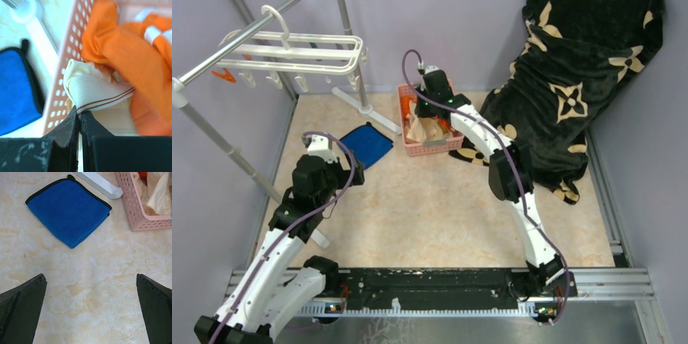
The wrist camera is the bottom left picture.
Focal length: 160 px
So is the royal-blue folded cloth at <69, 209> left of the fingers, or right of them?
left
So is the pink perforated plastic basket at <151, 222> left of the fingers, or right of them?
right
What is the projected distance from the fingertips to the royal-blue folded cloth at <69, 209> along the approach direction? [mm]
252 millimetres in the pointing direction.
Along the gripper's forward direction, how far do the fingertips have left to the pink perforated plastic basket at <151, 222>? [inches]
About 8.2 inches along the axis.
